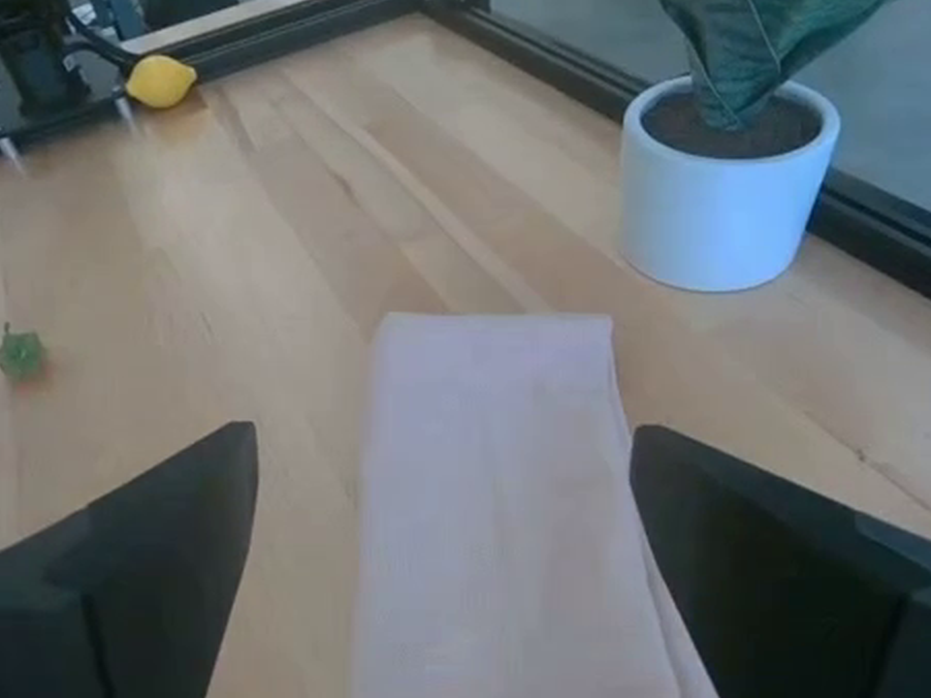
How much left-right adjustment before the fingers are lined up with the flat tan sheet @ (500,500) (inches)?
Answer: Right by 1.2 inches.
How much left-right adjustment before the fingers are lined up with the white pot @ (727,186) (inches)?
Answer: Right by 5.3 inches.
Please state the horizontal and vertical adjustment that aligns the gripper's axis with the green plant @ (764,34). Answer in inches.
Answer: Right by 5.1 inches, then up by 3.2 inches.
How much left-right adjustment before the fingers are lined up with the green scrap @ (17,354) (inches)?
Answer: Left by 8.9 inches.
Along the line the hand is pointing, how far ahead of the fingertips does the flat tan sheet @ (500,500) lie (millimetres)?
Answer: Approx. 135 millimetres.
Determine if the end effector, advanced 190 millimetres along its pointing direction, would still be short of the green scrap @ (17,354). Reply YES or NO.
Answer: YES.
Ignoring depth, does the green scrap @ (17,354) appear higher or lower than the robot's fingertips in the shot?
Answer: Higher.
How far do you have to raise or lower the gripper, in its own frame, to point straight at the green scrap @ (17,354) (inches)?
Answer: Down by 3.1 inches.
